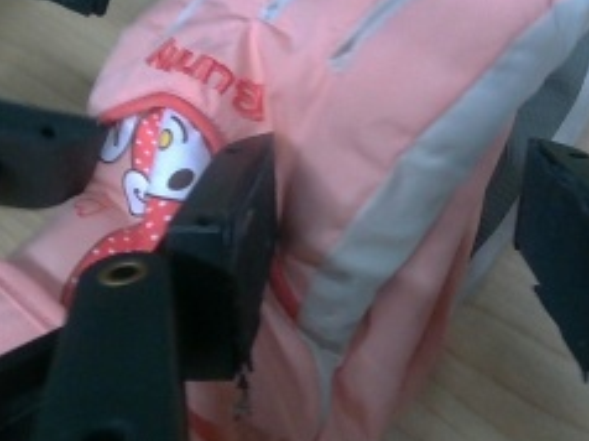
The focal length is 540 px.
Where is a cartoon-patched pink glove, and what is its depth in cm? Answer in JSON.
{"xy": [367, 38], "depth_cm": 8.9}
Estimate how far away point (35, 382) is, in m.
0.062
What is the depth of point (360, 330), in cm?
9.6
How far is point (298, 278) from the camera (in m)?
0.092
